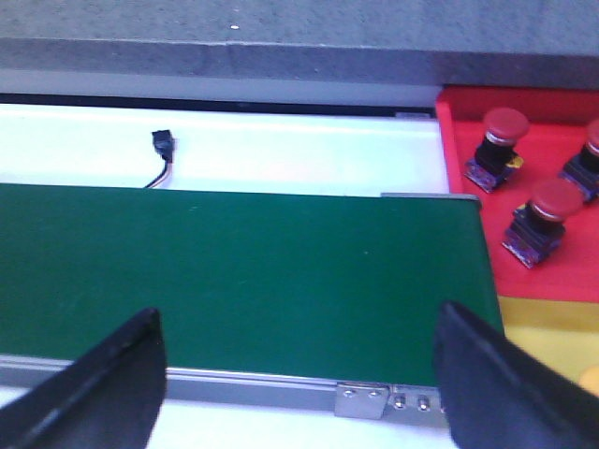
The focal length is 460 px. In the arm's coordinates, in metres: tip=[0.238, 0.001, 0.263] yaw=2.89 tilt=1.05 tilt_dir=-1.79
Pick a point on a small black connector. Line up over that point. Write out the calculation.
Small black connector: pixel (163, 139)
Where the gripper would land: below the image
Error right in the image ≈ -0.161 m
Error up in the image ≈ 0.332 m
Image right, in the arm's axes = (cos(yaw), sin(yaw)) = (cos(2.89), sin(2.89)) = (-0.969, 0.249)
Image up, in the arm's axes = (-sin(yaw), cos(yaw)) = (-0.249, -0.969)
Move = error right × image right + error up × image up = -0.161 × (-0.969, 0.249) + 0.332 × (-0.249, -0.969) = (0.073, -0.362) m
Goal = tip + move = (0.238, 0.001) + (0.073, -0.362) = (0.311, -0.361) m
Distance to move = √(0.073² + (-0.362)²) = 0.369 m
Lined up to begin with (within 0.02 m)? 0.369 ≥ 0.02, so no
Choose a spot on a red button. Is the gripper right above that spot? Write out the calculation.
Red button: pixel (506, 123)
Where the gripper would land: below the image
Error right in the image ≈ 0.169 m
Error up in the image ≈ 0.265 m
Image right, in the arm's axes = (cos(yaw), sin(yaw)) = (cos(2.89), sin(2.89)) = (-0.969, 0.249)
Image up, in the arm's axes = (-sin(yaw), cos(yaw)) = (-0.249, -0.969)
Move = error right × image right + error up × image up = 0.169 × (-0.969, 0.249) + 0.265 × (-0.249, -0.969) = (-0.230, -0.215) m
Goal = tip + move = (0.238, 0.001) + (-0.230, -0.215) = (0.008, -0.214) m
Distance to move = √((-0.230)² + (-0.215)²) = 0.315 m
Lined up (within 0.02 m)? 0.315 ≥ 0.02, so no
